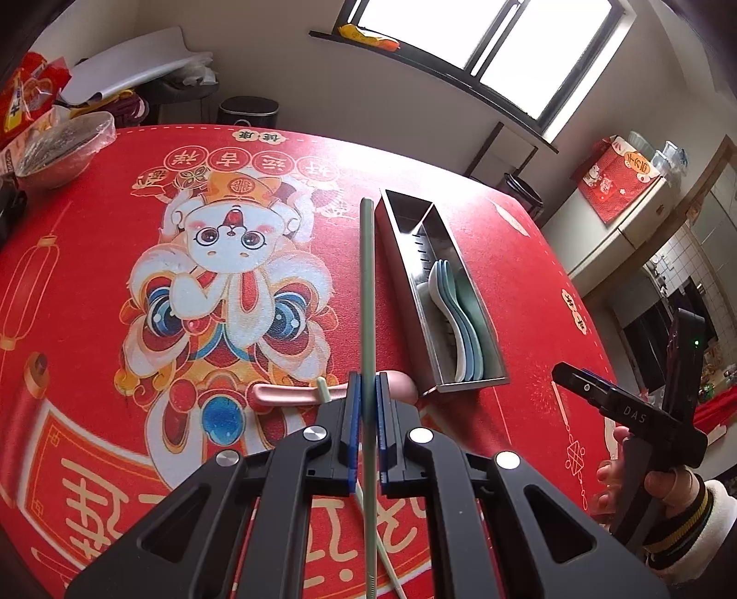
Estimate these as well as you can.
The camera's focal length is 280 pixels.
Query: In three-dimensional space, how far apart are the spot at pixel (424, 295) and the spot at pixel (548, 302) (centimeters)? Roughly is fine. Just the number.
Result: 30
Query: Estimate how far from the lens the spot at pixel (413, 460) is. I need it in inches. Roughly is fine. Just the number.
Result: 3
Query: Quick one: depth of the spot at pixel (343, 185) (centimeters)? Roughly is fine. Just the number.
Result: 41
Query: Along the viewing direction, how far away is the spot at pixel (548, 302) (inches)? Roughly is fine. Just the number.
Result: 18
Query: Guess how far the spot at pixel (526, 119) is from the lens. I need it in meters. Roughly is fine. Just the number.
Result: 1.24
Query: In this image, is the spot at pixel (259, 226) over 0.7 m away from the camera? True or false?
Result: false
